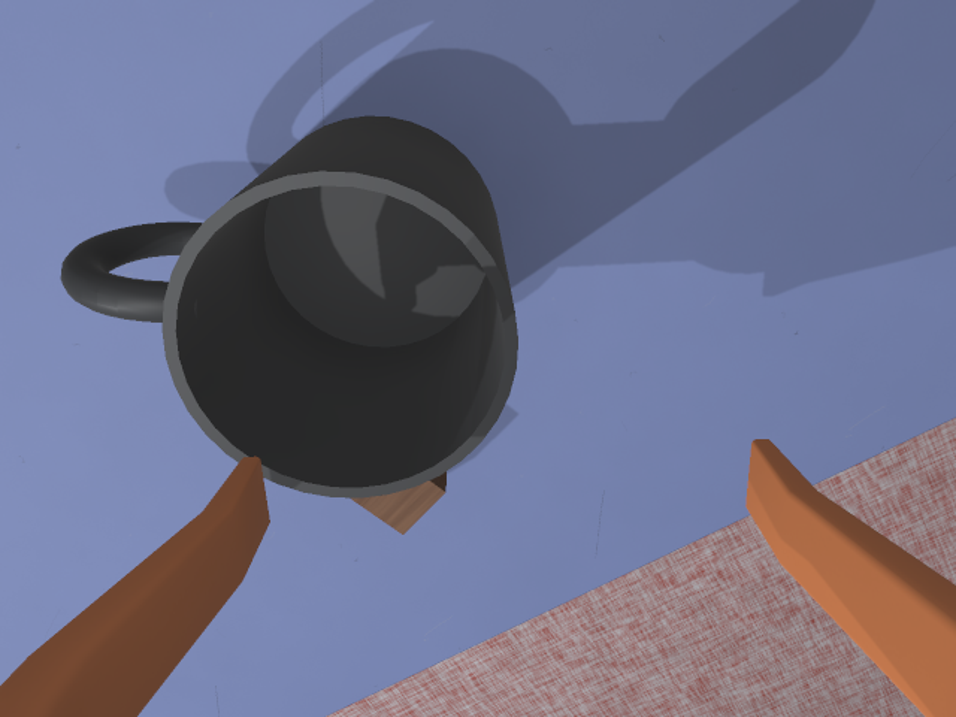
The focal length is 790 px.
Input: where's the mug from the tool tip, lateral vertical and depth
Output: 2 inches left, then 0 inches up, then 4 inches forward
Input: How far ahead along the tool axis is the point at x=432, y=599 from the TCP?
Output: approx. 4 inches
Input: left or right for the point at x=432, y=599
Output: left
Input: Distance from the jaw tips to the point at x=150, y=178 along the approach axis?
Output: approx. 4 inches
